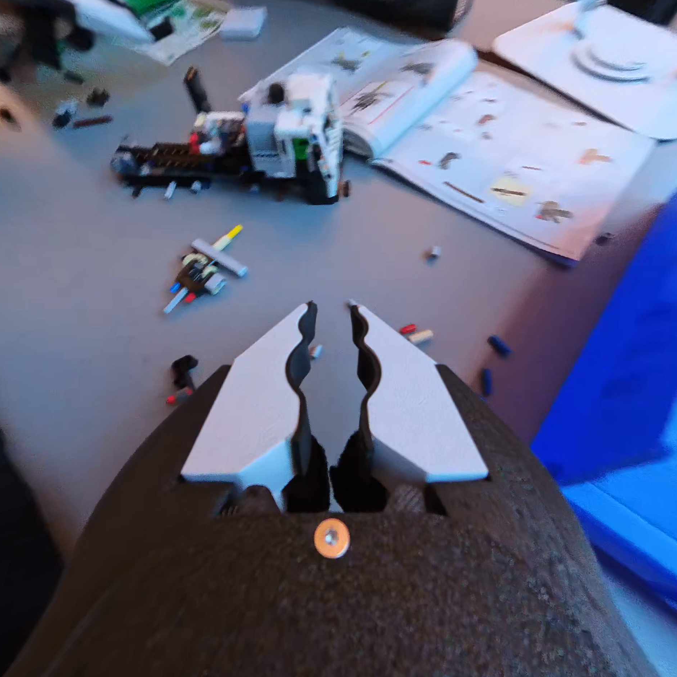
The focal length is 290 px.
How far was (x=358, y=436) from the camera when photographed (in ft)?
0.601

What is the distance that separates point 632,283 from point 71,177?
1.599 ft

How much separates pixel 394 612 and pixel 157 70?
53.8 centimetres

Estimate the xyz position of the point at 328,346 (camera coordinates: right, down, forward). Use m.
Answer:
(-0.007, 0.006, 0.210)

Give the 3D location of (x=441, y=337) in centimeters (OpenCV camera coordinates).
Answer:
(7.4, 0.0, 20.9)

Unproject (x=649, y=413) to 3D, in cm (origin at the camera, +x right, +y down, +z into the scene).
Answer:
(10.3, 2.5, 9.7)

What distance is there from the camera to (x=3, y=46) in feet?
0.867

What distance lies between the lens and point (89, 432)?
19.3 centimetres

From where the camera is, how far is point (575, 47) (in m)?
0.327

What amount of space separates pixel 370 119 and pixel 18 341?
344mm

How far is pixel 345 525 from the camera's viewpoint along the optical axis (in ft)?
0.169

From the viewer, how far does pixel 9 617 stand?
0.508ft

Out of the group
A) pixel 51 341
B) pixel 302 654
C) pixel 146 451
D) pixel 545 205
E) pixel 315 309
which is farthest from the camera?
pixel 545 205

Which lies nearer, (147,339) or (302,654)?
(302,654)

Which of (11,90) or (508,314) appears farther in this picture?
(11,90)

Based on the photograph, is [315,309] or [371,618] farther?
[315,309]

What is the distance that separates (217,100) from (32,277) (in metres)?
0.263

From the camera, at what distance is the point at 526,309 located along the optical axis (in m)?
0.214

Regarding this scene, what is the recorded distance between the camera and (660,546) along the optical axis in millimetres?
115

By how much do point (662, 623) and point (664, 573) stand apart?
0.065 metres

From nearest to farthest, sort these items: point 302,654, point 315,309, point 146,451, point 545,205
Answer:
point 302,654 → point 146,451 → point 315,309 → point 545,205

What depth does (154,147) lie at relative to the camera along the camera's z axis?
0.270 meters

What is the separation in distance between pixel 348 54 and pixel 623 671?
1.616 ft
